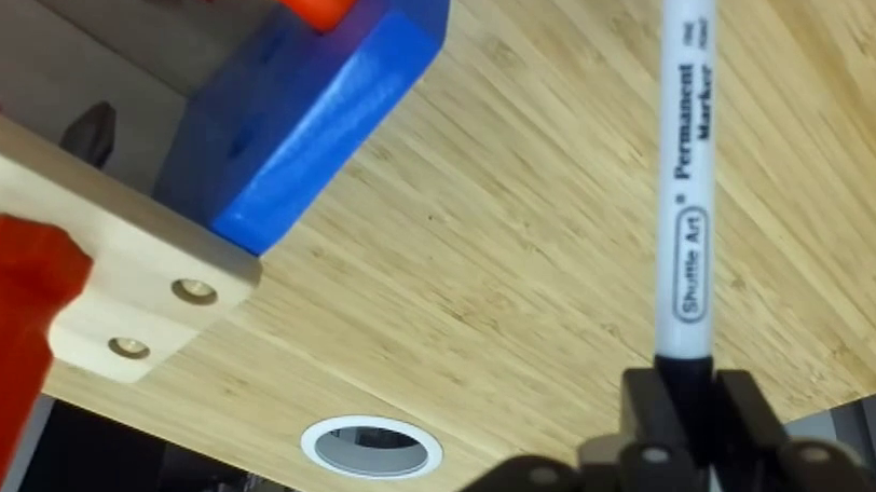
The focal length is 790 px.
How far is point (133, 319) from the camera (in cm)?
20.8
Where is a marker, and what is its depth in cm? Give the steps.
Pixel: (693, 22)
Edges: (659, 170), (713, 171)
Apparent size = √((713 − 659)² + (171 − 170)²) = 54 px
True size ≈ 1.1 cm
Distance from the camera = focal length × true size / apparent size = 790 × 1.1 / 54 = 16.1 cm
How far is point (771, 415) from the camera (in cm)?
14.5
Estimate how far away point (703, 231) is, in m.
0.16
